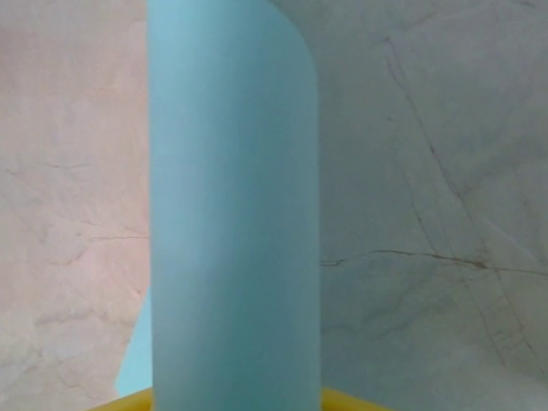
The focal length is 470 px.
Is the distance from the camera to point [412, 309] greater than the distance to the sheet @ [233, 254]? yes
Which is the more distant of point [13, 62] and point [165, 18]? Use a full sentence. Ranking point [13, 62] and point [165, 18] by depth, the farther comes out as point [13, 62].
Camera-to-point [143, 327] range? Measure in m. Use a full sentence. From the look of it, point [143, 327] is 0.186 meters from the camera.
Work out how far point [180, 410] is from the camera's viewpoint. Measure in m. Use a full sentence. Point [180, 410] is at a depth of 0.051 meters.
